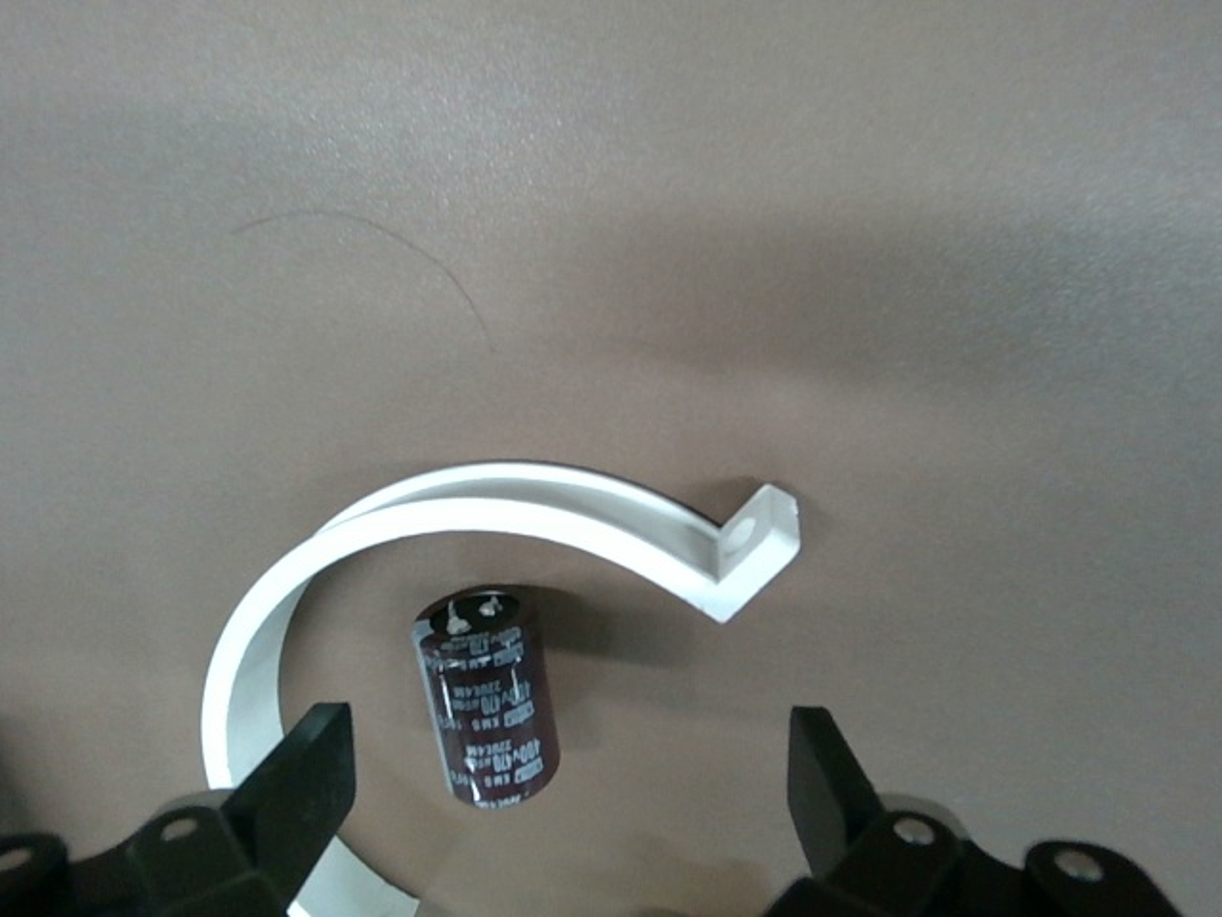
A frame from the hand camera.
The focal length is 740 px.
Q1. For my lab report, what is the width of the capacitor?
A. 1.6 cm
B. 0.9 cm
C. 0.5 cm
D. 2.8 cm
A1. D

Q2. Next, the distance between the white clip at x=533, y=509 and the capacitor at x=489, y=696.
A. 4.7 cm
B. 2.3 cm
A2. A

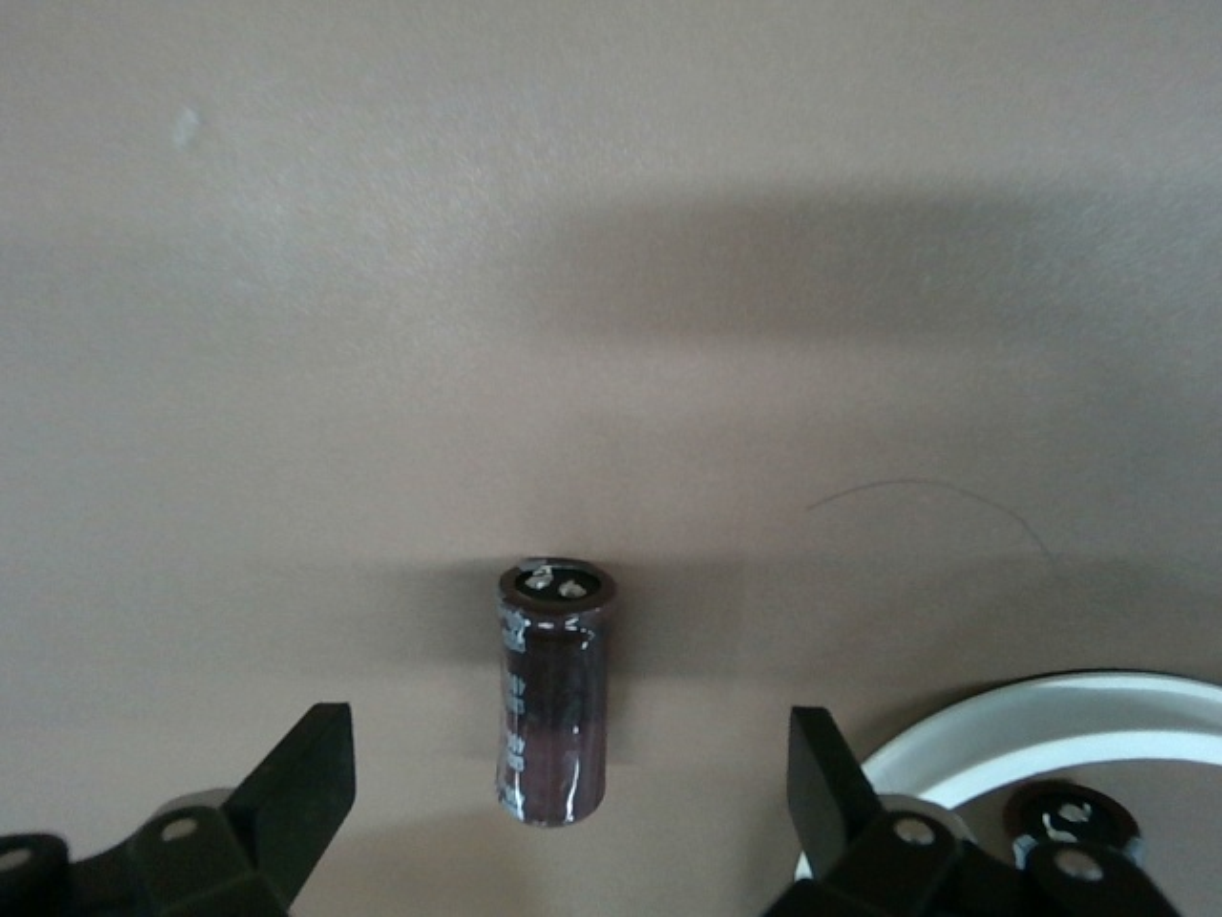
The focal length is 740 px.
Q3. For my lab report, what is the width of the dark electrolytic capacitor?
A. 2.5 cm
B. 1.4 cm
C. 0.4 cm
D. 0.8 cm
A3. A

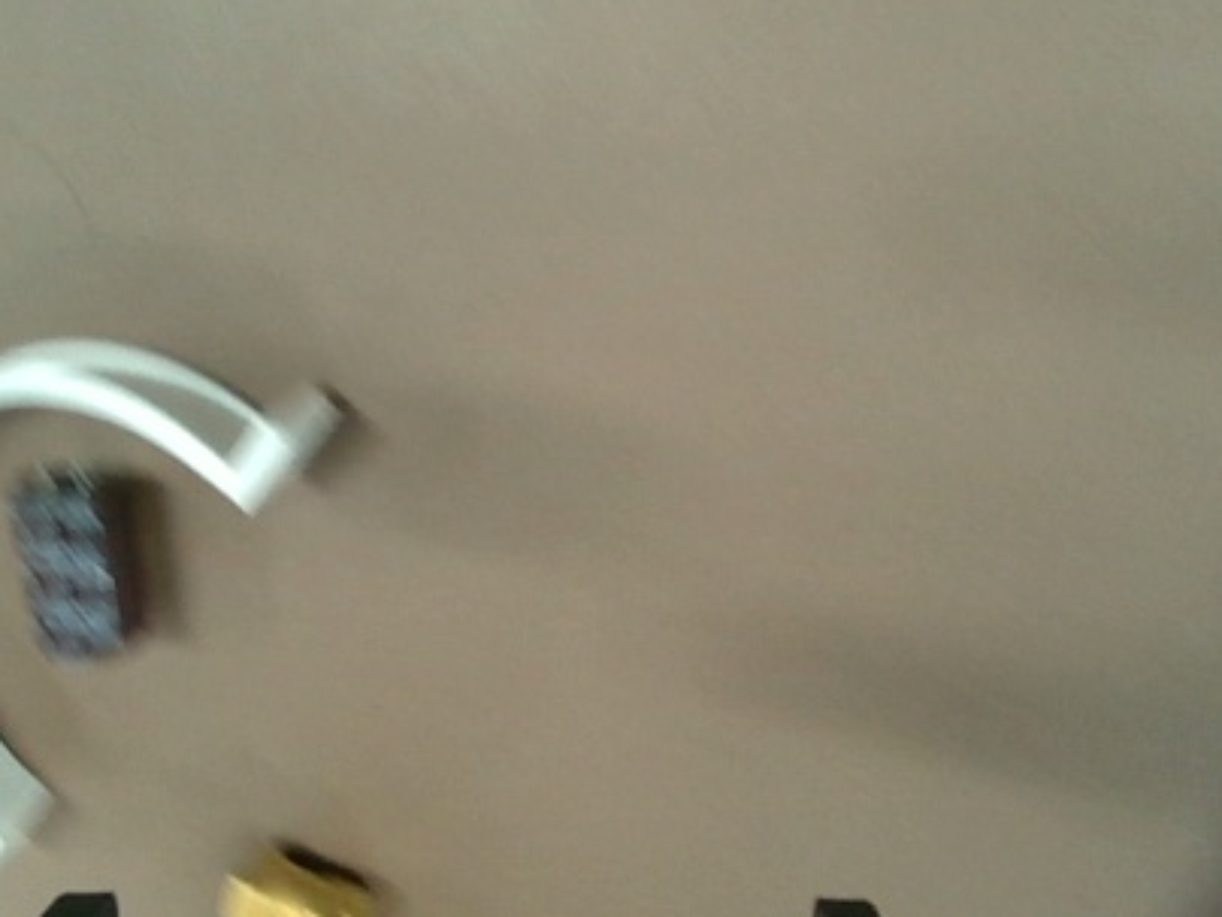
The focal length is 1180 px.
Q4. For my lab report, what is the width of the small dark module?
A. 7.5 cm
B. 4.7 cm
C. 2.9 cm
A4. C

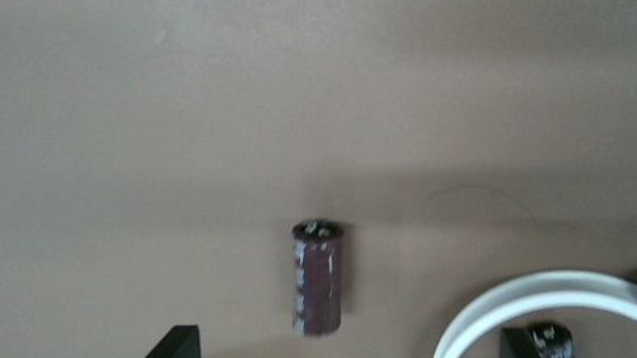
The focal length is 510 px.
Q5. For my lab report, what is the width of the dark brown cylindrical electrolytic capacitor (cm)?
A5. 2.6 cm

